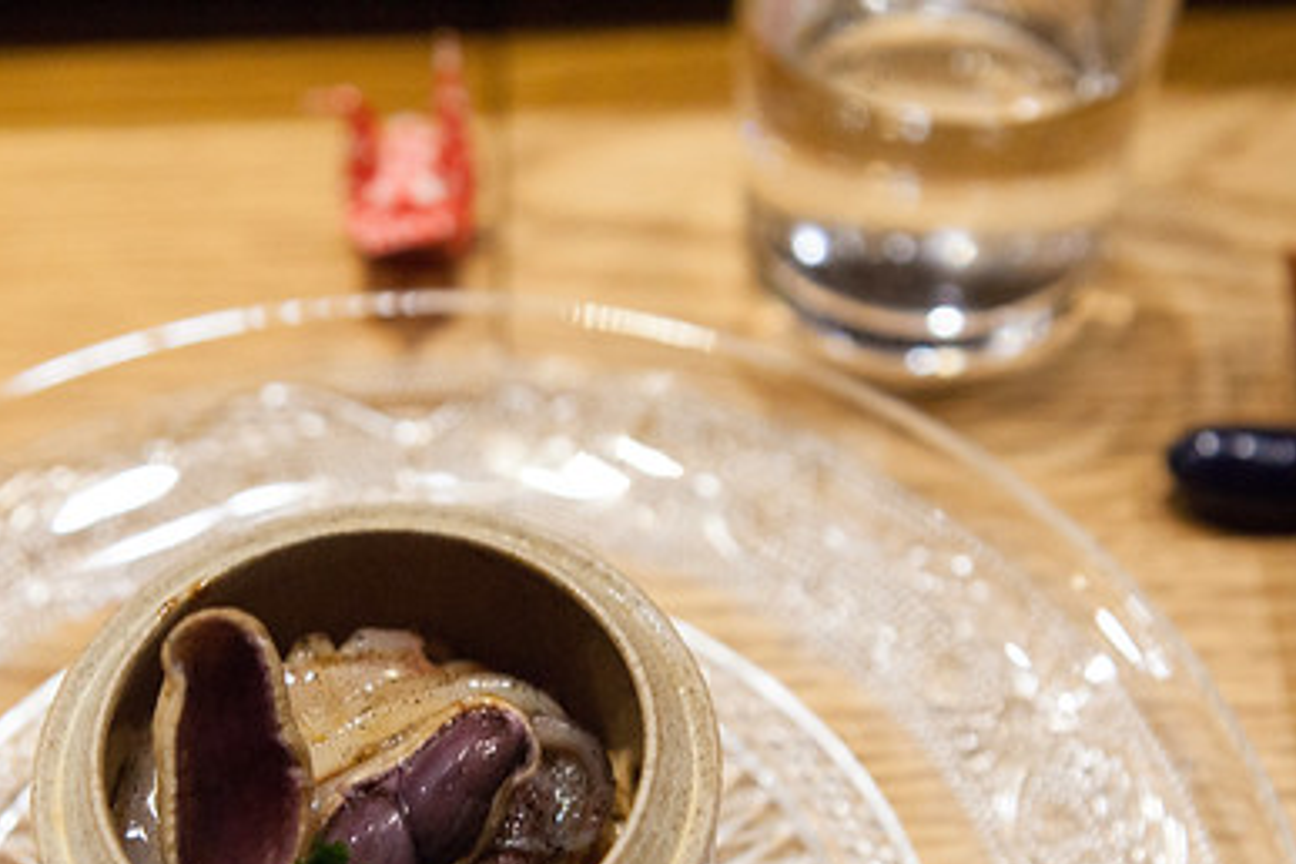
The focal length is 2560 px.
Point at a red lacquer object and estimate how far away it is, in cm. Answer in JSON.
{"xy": [410, 169], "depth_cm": 47.2}
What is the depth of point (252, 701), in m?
0.318
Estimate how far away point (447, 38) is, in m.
0.522
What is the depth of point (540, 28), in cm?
53.1
